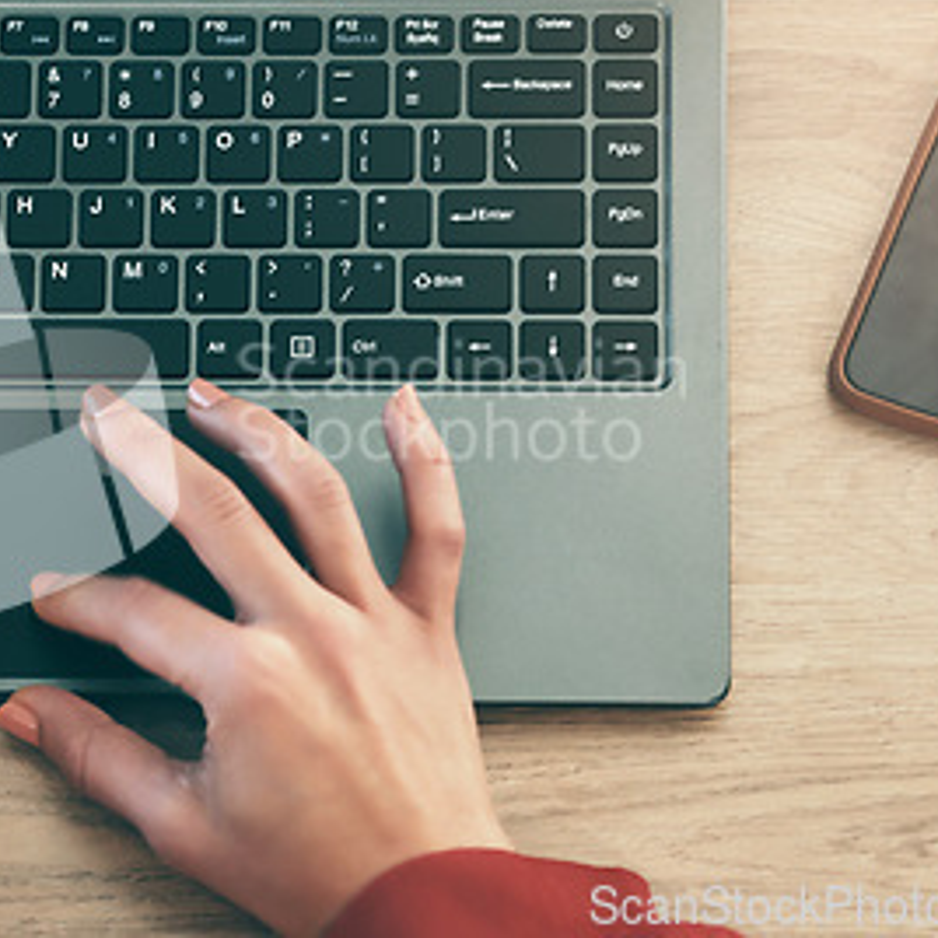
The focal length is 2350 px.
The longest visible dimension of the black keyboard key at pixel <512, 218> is 1.5 inches.
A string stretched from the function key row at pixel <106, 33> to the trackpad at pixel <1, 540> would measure 5.4 inches.
